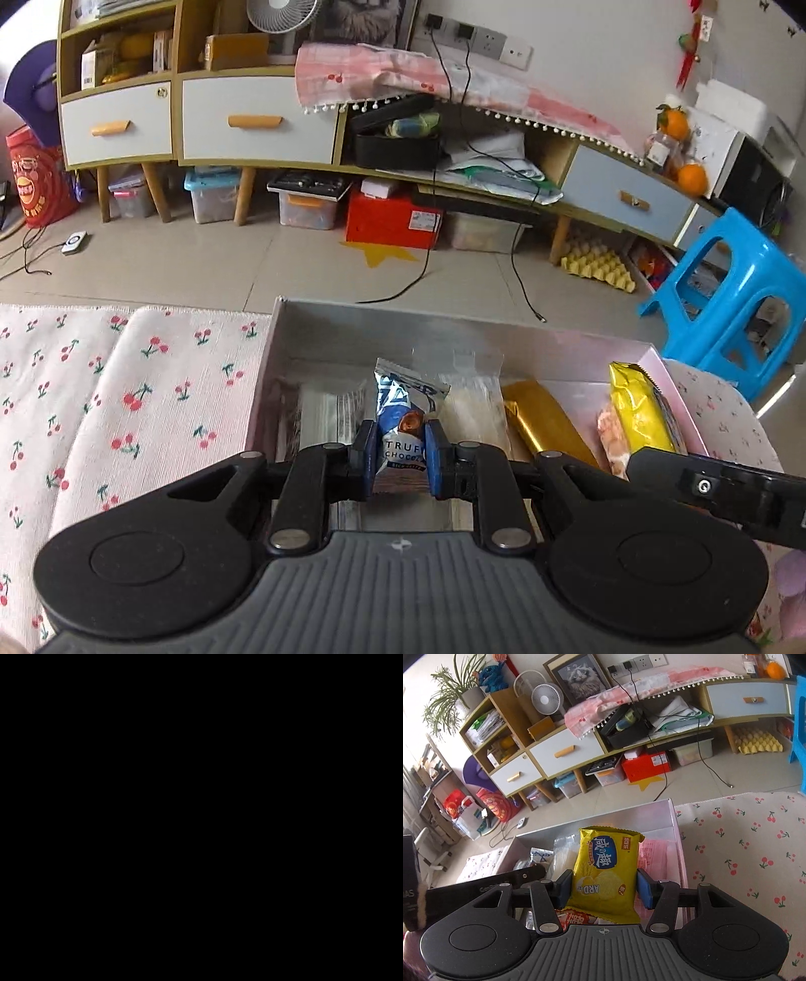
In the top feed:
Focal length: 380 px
Find the depth of the cherry-print cloth at pixel x=151, y=393. Give it in cm. Tell me briefly.

About 17 centimetres.

What's the range from the camera to the pink-printed packet at pixel x=612, y=438 (cm)? Tell me briefly.

About 19 centimetres from the camera.

Looking from the camera, how much further away is the surface at x=168, y=261 than the gold-wrapped bar at pixel x=545, y=423 (cm)? Tell me briefly.

That's about 54 centimetres.

Which is the far one, the surface at x=294, y=495 or the open pink box at pixel x=650, y=353? Tell me briefly.

The open pink box at pixel x=650, y=353.

How far would I have to move to get from the open pink box at pixel x=650, y=353 to the gold-wrapped bar at pixel x=545, y=423 in a straight line (cm)? Tell me briefly.

About 11 centimetres, straight-line.

